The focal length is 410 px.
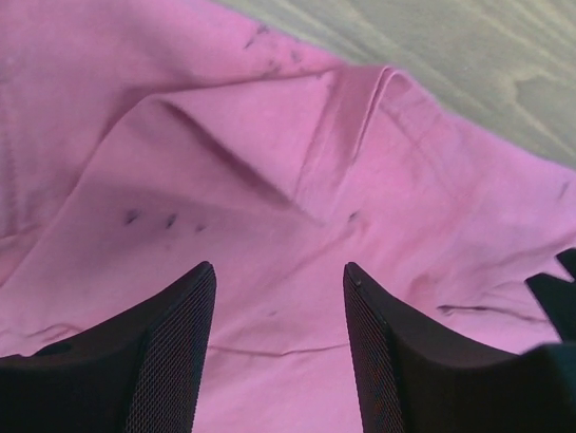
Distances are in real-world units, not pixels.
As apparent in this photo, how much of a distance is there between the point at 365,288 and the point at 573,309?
0.14 meters

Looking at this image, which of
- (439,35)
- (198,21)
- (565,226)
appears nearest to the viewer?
(198,21)

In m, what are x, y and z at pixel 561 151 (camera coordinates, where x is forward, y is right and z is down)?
(0.297, 0.200, -0.047)

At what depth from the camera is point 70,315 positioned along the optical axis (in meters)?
0.16

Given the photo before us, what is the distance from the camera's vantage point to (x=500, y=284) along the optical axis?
1.020 ft

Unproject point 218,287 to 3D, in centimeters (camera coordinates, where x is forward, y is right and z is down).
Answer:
(19.4, -3.2, 3.4)

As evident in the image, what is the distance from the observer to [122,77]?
0.15 metres

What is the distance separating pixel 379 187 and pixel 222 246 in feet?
0.30

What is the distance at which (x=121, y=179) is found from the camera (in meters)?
0.16

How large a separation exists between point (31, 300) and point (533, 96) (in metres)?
0.30

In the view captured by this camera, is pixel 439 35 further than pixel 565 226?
No

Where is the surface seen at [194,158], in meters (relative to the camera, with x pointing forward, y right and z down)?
(0.172, -0.039, -0.024)

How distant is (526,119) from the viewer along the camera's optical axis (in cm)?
26.7

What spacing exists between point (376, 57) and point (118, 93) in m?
0.12

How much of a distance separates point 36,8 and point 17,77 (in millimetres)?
23

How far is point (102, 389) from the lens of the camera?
0.218 ft

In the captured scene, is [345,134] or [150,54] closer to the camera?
[150,54]

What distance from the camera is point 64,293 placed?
157mm

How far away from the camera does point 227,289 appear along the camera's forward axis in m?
0.20

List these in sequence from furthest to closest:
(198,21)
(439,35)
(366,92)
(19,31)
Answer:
1. (439,35)
2. (366,92)
3. (198,21)
4. (19,31)

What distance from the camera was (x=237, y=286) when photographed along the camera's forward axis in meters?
0.20

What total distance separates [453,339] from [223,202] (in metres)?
0.12

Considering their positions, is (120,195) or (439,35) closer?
(120,195)
